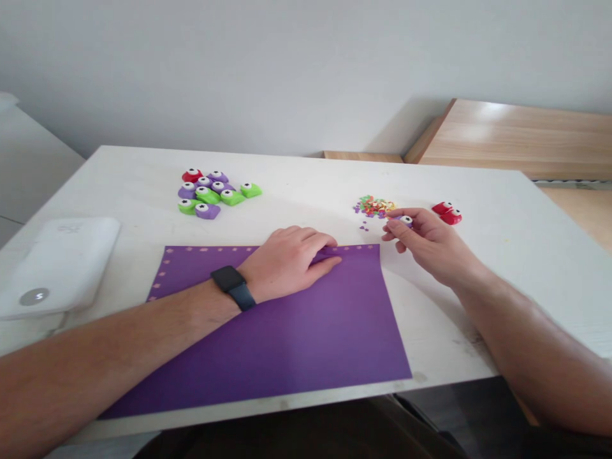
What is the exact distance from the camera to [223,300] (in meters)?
0.20

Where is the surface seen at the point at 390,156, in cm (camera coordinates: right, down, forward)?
(42.1, -48.4, 95.1)

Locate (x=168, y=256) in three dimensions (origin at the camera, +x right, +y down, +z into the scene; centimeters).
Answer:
(-18.2, 4.7, 28.0)

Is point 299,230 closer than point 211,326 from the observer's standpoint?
No

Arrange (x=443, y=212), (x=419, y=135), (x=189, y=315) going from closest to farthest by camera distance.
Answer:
(x=189, y=315) < (x=443, y=212) < (x=419, y=135)

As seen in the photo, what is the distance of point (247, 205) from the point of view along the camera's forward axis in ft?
1.12

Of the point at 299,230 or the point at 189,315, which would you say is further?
the point at 299,230

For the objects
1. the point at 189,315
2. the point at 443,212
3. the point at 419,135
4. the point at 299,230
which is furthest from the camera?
the point at 419,135

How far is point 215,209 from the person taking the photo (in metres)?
0.32

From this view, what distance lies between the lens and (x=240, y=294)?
209mm

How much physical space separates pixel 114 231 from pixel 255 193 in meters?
0.20

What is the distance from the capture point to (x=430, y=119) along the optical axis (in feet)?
2.46

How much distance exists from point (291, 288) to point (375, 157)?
985 mm

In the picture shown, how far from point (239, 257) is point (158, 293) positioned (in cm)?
10.2

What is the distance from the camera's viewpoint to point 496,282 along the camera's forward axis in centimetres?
19.7

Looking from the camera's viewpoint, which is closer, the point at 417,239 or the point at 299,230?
the point at 417,239

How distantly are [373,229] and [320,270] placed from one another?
0.473 feet

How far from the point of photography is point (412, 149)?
2.846 ft

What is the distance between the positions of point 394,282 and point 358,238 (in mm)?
101

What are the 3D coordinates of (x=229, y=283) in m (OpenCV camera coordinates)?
(-0.078, 0.072, 0.211)

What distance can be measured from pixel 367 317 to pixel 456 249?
15.2 centimetres

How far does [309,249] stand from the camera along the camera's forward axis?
23.7 cm

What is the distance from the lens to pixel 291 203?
0.36 meters
